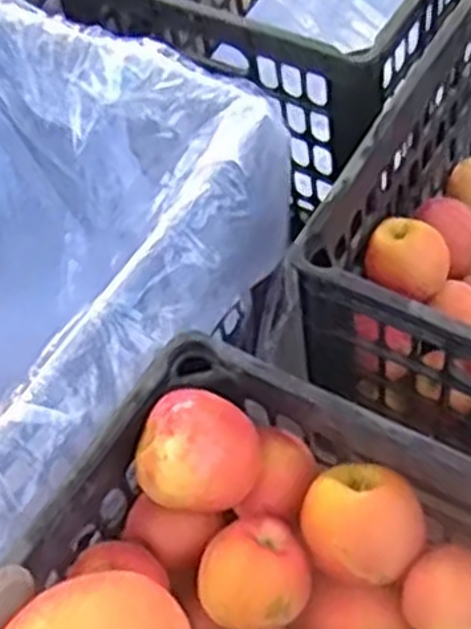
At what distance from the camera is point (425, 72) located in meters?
0.714

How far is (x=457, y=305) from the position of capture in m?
0.728

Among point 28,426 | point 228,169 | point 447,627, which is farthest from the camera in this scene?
point 228,169

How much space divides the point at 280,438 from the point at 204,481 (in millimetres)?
64

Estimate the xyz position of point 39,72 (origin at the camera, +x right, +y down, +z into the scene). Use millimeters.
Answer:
(-168, -208, 787)

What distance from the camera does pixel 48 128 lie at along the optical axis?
0.855 meters

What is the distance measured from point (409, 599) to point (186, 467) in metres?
0.148

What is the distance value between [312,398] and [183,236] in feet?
0.527

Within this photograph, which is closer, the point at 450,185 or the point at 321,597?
the point at 321,597

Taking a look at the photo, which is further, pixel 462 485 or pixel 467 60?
pixel 467 60

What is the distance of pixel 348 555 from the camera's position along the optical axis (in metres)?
0.531

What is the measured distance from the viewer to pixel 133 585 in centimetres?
29.0

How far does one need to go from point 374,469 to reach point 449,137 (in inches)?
15.46

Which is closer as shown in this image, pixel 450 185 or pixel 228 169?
pixel 228 169

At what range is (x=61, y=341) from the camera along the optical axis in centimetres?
60.0

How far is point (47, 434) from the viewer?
57.8 centimetres

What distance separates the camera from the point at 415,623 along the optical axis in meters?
0.528

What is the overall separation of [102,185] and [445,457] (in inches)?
18.17

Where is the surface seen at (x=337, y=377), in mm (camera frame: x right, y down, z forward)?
(77, 47, 693)

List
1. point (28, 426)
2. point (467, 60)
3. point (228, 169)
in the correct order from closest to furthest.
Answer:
point (28, 426) → point (228, 169) → point (467, 60)

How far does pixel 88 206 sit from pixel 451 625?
515 mm

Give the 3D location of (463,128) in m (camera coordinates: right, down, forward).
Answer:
(0.218, -0.178, 0.859)

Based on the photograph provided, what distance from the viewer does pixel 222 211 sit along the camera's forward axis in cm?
66.8
